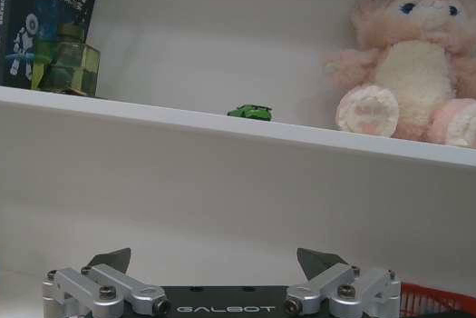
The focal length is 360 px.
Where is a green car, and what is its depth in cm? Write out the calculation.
Pixel: (252, 109)
Opposite edges: (234, 109), (270, 114)
Size in the image = sqrt((270 - 234)**2 + (114 - 109)**2) = 36 px
Actual size ~ 5.0 cm
Depth = focal length * actual size / size in the image = 360 * 5.0 / 36 = 50.0 cm
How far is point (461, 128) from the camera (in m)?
0.404
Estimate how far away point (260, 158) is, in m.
0.642
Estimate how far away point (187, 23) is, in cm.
64.1
